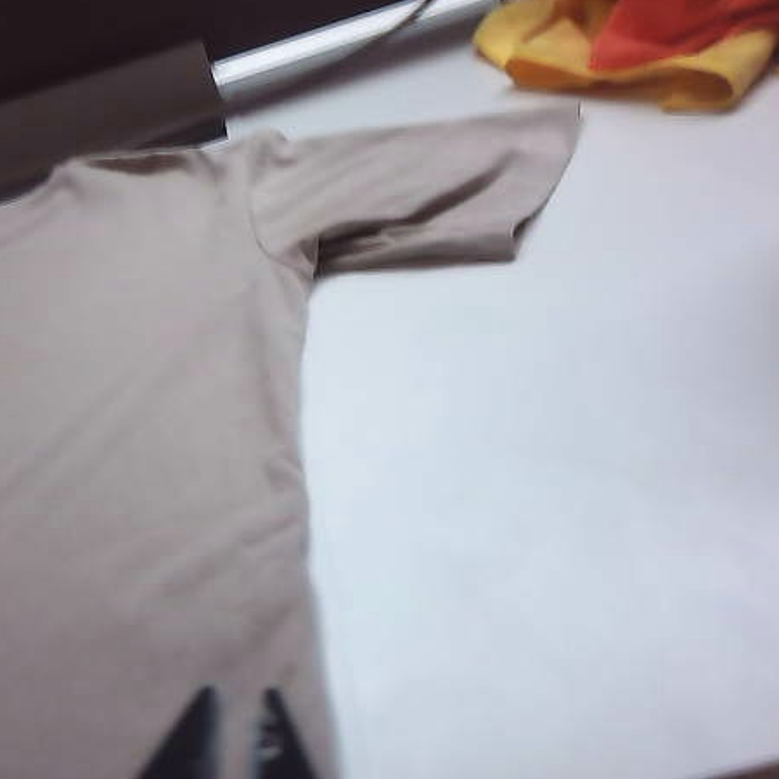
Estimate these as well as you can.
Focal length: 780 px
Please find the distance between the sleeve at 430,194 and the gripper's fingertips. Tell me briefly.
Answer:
42 cm.
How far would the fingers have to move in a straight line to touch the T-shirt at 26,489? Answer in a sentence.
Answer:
That's about 31 cm.
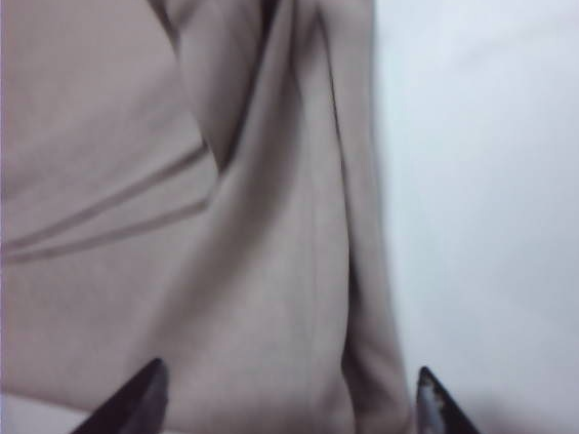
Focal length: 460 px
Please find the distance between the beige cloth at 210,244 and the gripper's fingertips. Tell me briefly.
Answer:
9 cm.
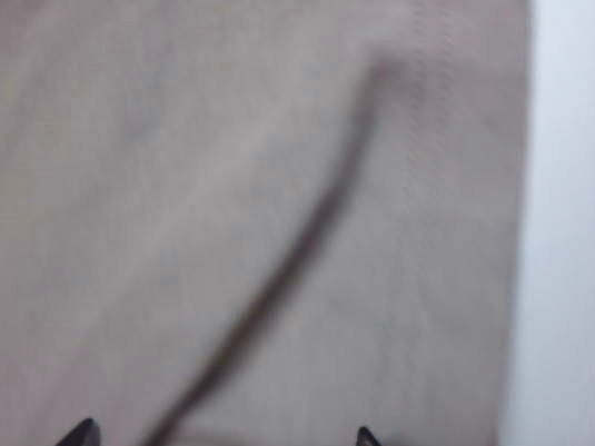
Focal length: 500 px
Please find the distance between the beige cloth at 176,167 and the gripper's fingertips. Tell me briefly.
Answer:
8 cm.
